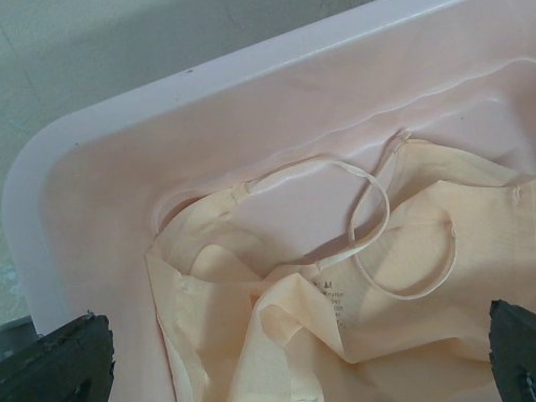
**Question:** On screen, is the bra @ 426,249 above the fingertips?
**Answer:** yes

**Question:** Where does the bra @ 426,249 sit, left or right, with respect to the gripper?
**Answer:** right

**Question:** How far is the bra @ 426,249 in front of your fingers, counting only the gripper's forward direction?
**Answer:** around 149 mm

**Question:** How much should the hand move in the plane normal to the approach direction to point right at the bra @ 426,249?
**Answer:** right 84 mm; down 77 mm

